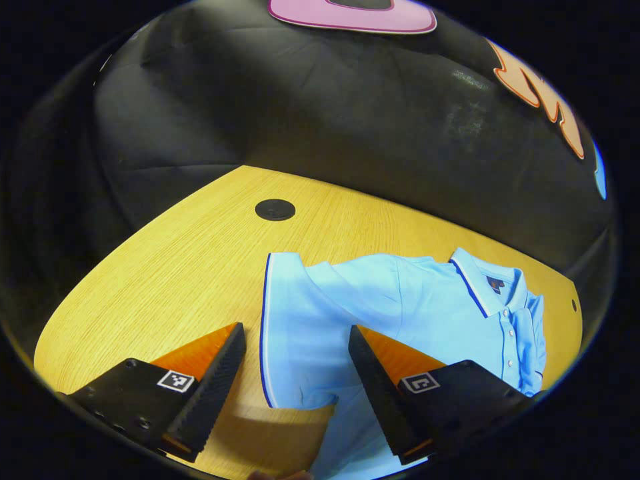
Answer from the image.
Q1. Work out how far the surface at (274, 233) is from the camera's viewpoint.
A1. 22.6 cm

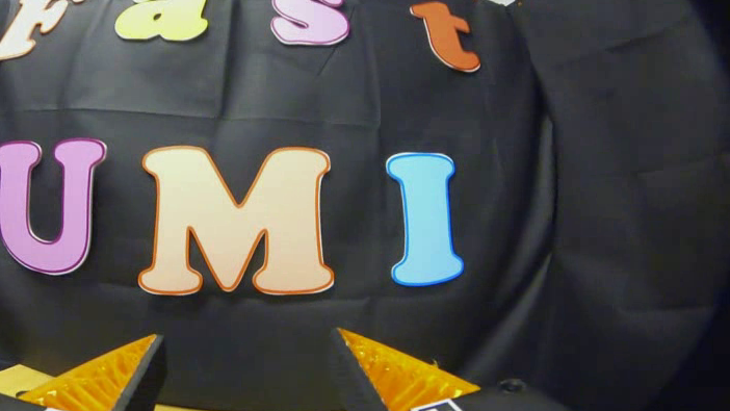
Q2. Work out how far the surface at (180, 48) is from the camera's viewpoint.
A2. 54.1 cm

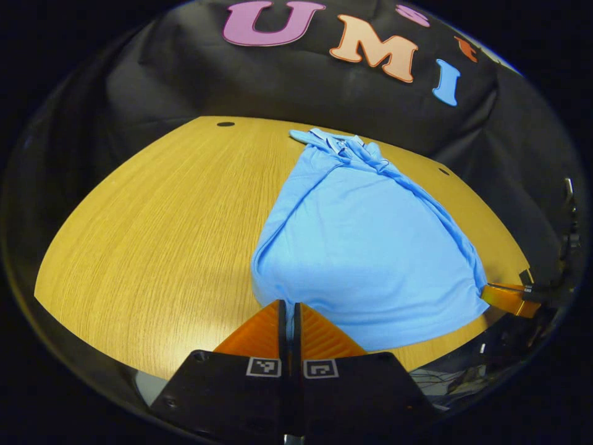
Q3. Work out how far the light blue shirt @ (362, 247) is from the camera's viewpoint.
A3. 20.9 cm

